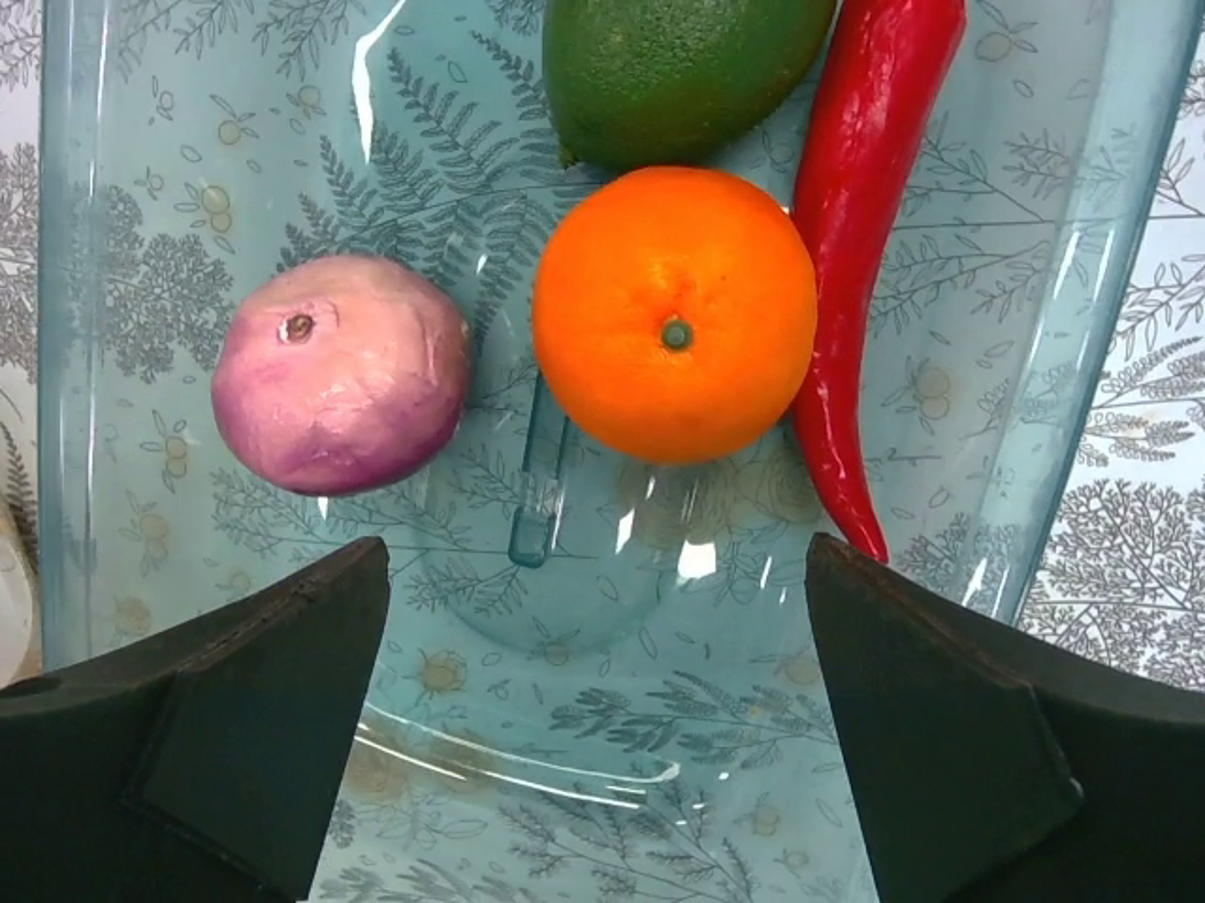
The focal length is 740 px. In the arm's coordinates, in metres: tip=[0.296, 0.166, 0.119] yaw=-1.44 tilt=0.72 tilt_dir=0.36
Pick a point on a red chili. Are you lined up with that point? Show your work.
Red chili: pixel (893, 47)
Spot straight below the gripper: (662, 462)
Gap right in the picture ~ 0.061 m
Gap up in the picture ~ 0.113 m
Picture right, in the arm's axes = (cos(yaw), sin(yaw)) = (cos(-1.44), sin(-1.44)) = (0.130, -0.991)
Picture up, in the arm's axes = (-sin(yaw), cos(yaw)) = (0.991, 0.130)
Move = gap right * picture right + gap up * picture up = 0.061 * (0.130, -0.991) + 0.113 * (0.991, 0.130) = (0.120, -0.046) m
Target = tip + move = (0.296, 0.166) + (0.120, -0.046) = (0.416, 0.120) m
Distance to move = sqrt(0.120**2 + (-0.046)**2) = 0.129 m
Lined up (within 0.02 m)? 0.129 >= 0.02, so no
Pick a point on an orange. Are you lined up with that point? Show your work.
Orange: pixel (674, 281)
Spot straight below the gripper: (662, 462)
Gap right in the picture ~ 0.011 m
Gap up in the picture ~ 0.055 m
Picture right, in the arm's axes = (cos(yaw), sin(yaw)) = (cos(-1.44), sin(-1.44)) = (0.130, -0.991)
Picture up, in the arm's axes = (-sin(yaw), cos(yaw)) = (0.991, 0.130)
Move = gap right * picture right + gap up * picture up = 0.011 * (0.130, -0.991) + 0.055 * (0.991, 0.130) = (0.056, -0.004) m
Target = tip + move = (0.296, 0.166) + (0.056, -0.004) = (0.352, 0.162) m
Distance to move = sqrt(0.056**2 + (-0.004)**2) = 0.056 m
Lined up (within 0.02 m)? 0.056 >= 0.02, so no
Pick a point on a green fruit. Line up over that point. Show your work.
Green fruit: pixel (654, 83)
Spot straight below the gripper: (662, 462)
Gap right in the picture ~ 0.004 m
Gap up in the picture ~ 0.102 m
Picture right, in the arm's axes = (cos(yaw), sin(yaw)) = (cos(-1.44), sin(-1.44)) = (0.130, -0.991)
Picture up, in the arm's axes = (-sin(yaw), cos(yaw)) = (0.991, 0.130)
Move = gap right * picture right + gap up * picture up = 0.004 * (0.130, -0.991) + 0.102 * (0.991, 0.130) = (0.102, 0.009) m
Target = tip + move = (0.296, 0.166) + (0.102, 0.009) = (0.398, 0.175) m
Distance to move = sqrt(0.102**2 + 0.009**2) = 0.102 m
Lined up before the move (within 0.02 m)? 0.102 >= 0.02, so no
